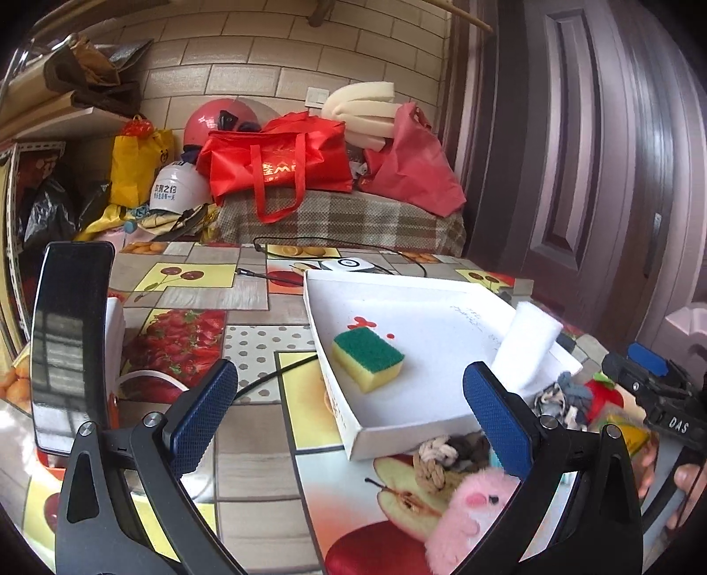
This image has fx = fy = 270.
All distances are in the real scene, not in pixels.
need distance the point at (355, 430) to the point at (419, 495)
approx. 7.1 cm

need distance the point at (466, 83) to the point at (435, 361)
approx. 102.3 cm

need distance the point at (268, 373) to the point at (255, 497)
approx. 12.3 cm

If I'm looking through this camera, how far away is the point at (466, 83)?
approx. 73.6 cm

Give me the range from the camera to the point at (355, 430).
approx. 14.6 cm

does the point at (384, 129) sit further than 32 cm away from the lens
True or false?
true

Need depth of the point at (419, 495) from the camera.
approx. 14.1 cm

